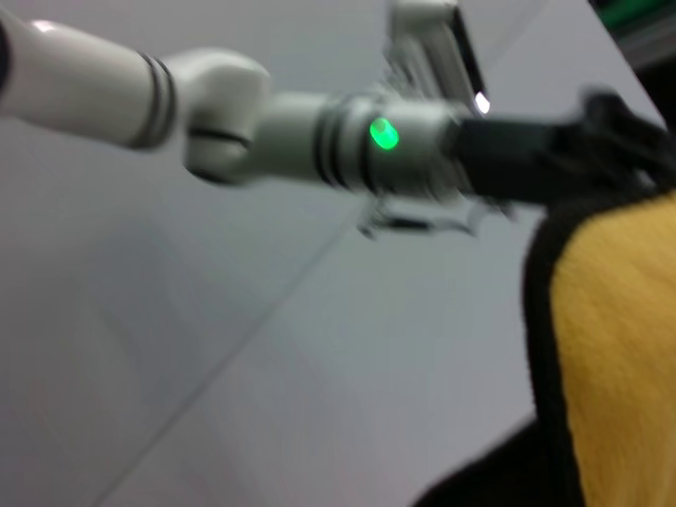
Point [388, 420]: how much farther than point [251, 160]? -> 273 millimetres
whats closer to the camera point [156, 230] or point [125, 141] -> point [125, 141]
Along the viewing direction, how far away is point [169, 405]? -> 581 millimetres
